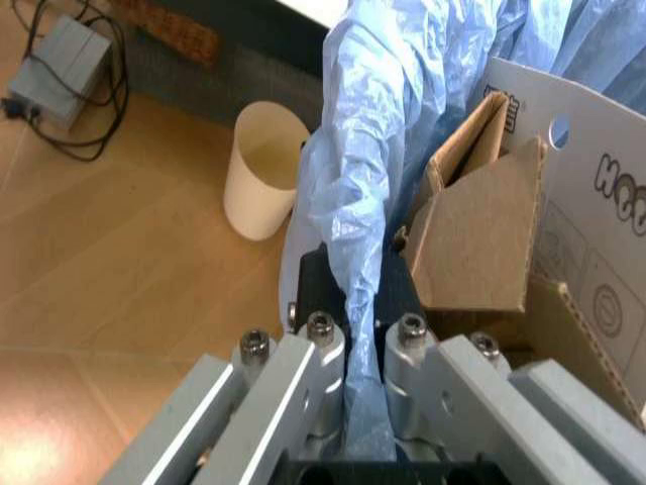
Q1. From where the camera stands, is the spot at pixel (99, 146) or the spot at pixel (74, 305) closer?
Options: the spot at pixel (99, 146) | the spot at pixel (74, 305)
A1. the spot at pixel (74, 305)

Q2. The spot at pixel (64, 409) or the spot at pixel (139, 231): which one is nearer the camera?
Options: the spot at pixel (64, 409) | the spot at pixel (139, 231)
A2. the spot at pixel (64, 409)

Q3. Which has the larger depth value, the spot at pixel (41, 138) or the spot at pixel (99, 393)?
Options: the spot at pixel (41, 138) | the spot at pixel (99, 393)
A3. the spot at pixel (41, 138)

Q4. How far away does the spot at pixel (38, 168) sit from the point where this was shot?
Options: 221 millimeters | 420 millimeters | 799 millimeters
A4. 799 millimeters

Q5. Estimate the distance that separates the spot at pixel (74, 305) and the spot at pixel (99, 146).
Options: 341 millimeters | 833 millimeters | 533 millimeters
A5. 341 millimeters

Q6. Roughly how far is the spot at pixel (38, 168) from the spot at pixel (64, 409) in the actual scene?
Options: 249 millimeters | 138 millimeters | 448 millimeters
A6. 448 millimeters

